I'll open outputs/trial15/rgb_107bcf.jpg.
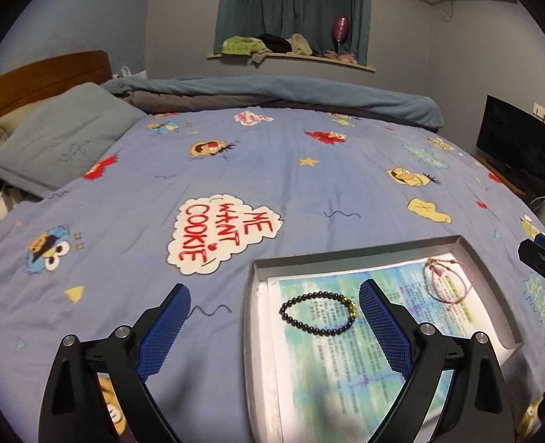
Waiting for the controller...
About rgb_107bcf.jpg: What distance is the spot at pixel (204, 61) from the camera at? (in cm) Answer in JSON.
{"value_cm": 160.7}
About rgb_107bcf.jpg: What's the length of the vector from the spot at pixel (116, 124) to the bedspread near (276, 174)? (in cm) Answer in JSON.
{"value_cm": 69.6}
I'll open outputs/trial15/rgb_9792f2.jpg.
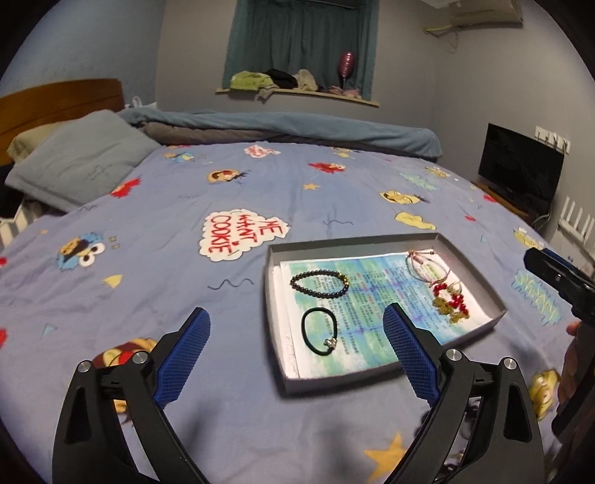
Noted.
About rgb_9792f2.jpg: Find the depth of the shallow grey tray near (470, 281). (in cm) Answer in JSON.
{"value_cm": 27.5}
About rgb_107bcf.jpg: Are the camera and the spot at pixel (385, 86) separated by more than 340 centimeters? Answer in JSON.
{"value": false}
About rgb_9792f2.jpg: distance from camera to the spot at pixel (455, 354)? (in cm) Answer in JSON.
{"value_cm": 6.2}
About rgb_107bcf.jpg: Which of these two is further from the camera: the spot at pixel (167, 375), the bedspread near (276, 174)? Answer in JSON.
{"value": "bedspread near (276, 174)"}
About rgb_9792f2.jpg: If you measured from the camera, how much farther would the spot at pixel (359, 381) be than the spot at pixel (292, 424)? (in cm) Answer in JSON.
{"value_cm": 3.5}
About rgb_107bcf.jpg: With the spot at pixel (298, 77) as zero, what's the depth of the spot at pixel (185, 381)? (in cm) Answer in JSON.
{"value_cm": -76.3}
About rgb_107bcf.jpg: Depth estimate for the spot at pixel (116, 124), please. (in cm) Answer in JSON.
{"value_cm": 63.3}
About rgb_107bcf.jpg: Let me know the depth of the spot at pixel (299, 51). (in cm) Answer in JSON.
{"value_cm": 167.7}
